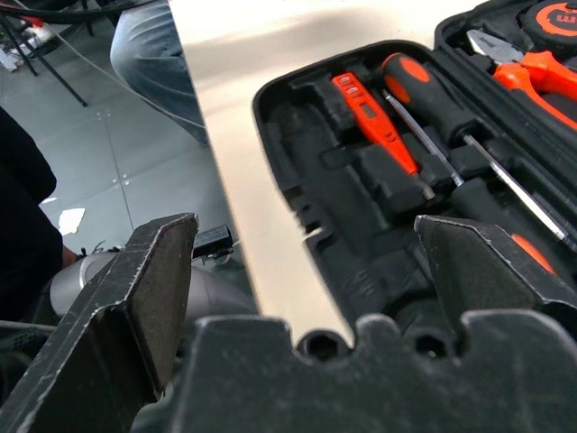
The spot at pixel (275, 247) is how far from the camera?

Its depth is about 21.4 cm.

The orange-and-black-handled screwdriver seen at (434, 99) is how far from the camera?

Its depth is about 23.2 cm.

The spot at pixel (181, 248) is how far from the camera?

Its depth is about 9.0 cm.

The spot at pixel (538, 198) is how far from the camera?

Its depth is about 19.3 cm.

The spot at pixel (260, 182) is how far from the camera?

Its depth is about 24.4 cm.

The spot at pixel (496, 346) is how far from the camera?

Its depth is about 4.8 cm.

